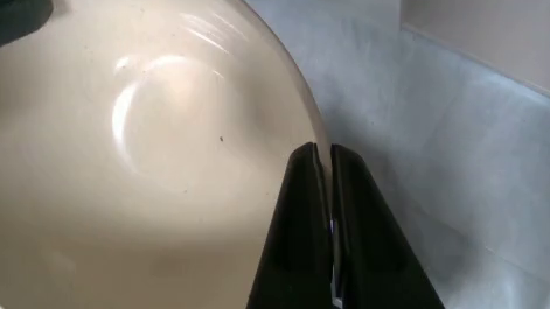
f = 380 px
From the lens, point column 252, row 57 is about 14.1 cm away.
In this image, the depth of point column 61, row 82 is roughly 17.2 cm.
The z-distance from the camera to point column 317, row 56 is 69.6 cm.
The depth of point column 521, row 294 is 59.2 cm.
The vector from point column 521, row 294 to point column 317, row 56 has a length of 53.2 cm.
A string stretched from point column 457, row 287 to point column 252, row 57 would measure 63.7 cm.
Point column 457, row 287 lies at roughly 62.6 cm from the camera.
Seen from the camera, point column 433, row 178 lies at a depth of 63.6 cm.
